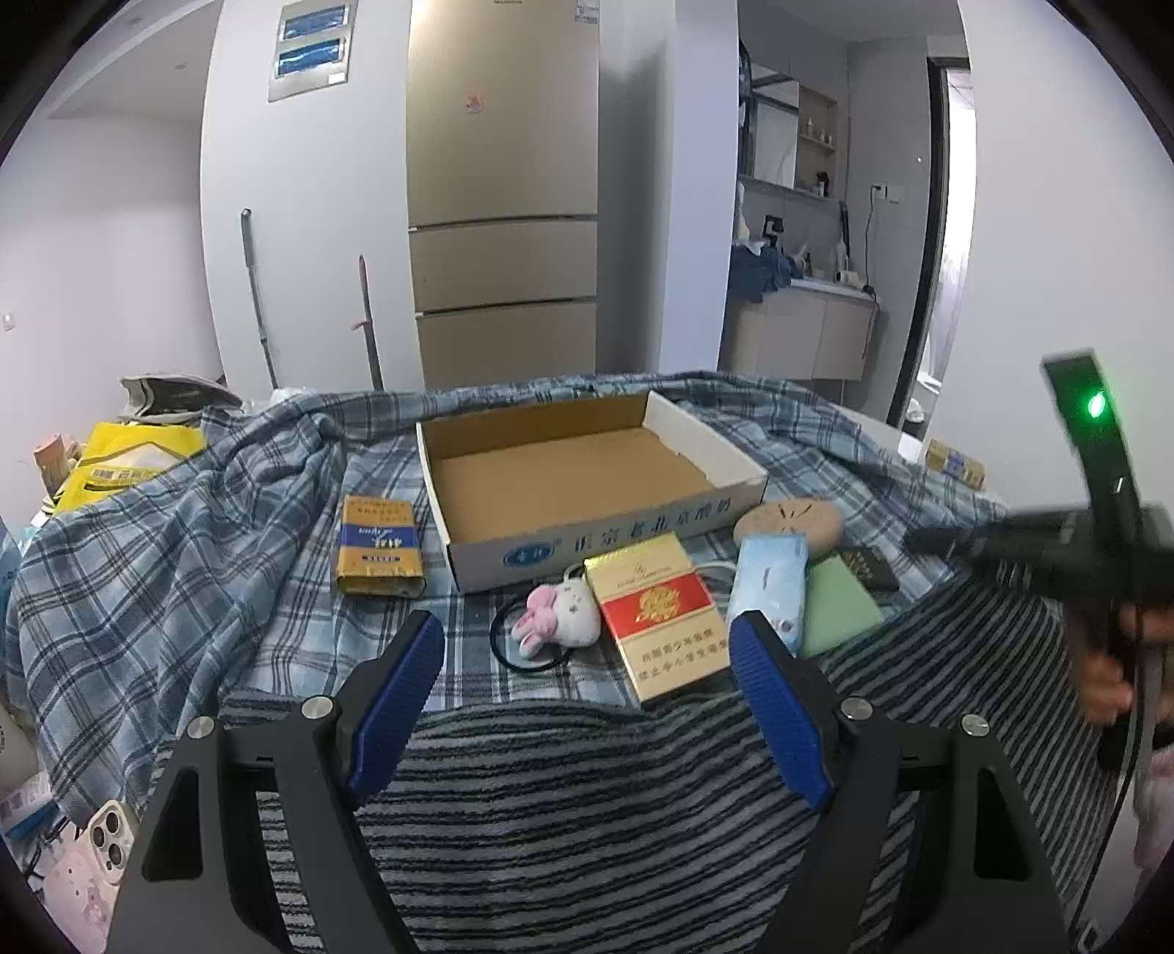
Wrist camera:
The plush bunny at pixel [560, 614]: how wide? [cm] 3.2
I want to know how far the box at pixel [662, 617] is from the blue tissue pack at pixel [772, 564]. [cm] 7.8
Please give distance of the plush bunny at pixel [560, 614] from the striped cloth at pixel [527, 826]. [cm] 11.4
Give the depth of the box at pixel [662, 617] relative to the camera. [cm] 22.5
